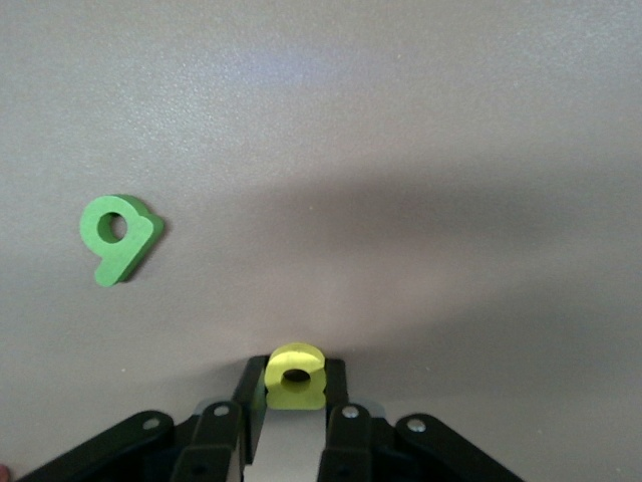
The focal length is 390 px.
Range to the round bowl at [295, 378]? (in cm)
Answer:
15.6
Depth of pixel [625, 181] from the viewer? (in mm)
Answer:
139
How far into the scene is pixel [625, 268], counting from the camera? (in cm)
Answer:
14.5
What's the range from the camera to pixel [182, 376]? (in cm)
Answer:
16.0
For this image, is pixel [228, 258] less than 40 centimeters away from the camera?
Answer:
yes
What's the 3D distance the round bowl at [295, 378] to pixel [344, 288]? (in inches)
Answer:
1.7
